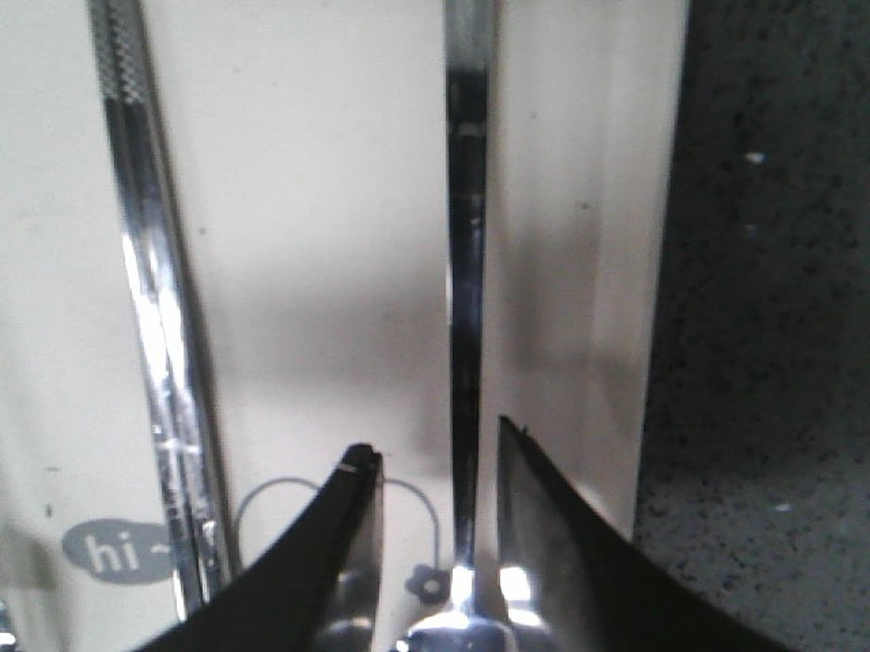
Q: What 3D move, in the hand's own frame, puts the fingertips on the slim shiny steel handle located at (152, 257), in centimeters?
A: Head 6.0 cm to the left, 3.3 cm up and 3.3 cm forward.
Q: Looking at the image, how far left or right of the fingertips is the spoon located at (460, 628), in centimeters?
A: Should be 0.4 cm to the right.
Q: Is the gripper going to be short of the spoon located at (460, 628) even after moving 1 cm in the direction it points? Answer yes or no.
A: yes
